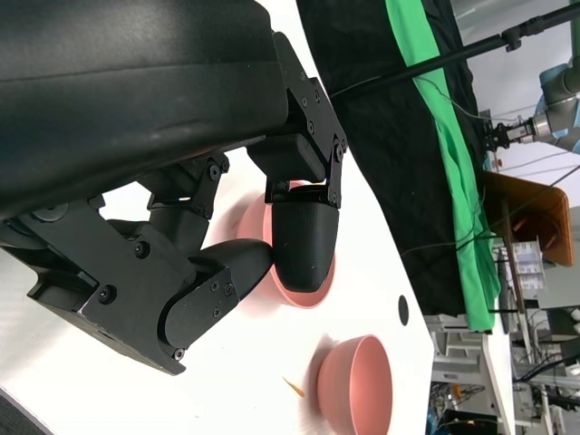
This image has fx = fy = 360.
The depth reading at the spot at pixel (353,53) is 30 inches.
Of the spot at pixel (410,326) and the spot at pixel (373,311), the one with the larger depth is the spot at pixel (410,326).
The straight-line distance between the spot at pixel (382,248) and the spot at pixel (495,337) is 38 inches.
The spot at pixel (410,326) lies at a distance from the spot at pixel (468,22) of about 53 inches.
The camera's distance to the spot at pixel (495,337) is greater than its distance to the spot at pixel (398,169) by 16 inches.
